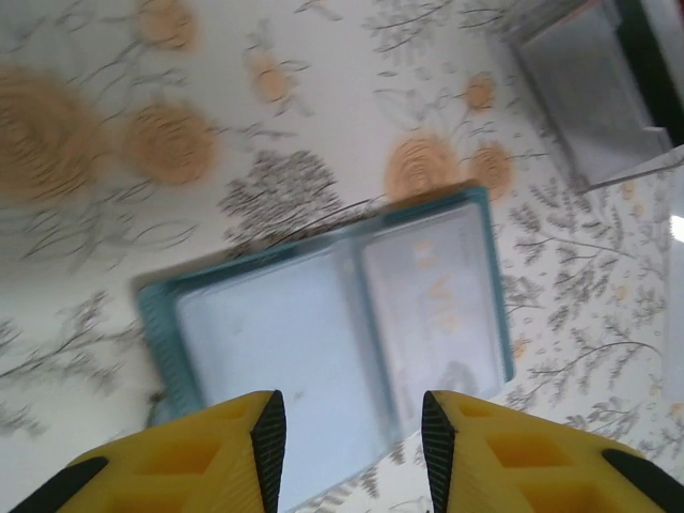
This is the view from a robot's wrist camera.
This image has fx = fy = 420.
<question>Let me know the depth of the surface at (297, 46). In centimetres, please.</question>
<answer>15.8</answer>
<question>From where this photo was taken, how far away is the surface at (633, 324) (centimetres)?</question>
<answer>27.9</answer>
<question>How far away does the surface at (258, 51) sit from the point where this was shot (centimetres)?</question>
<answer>15.2</answer>
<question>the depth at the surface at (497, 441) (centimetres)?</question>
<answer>6.8</answer>
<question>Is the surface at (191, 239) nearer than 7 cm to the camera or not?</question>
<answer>No</answer>
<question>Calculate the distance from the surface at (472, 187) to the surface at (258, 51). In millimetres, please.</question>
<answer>113</answer>
